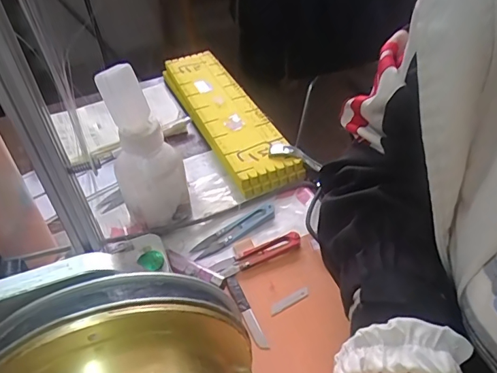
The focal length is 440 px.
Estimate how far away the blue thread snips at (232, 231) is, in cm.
46.7
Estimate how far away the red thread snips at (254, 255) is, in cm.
43.8
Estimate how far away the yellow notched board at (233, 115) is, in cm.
62.8
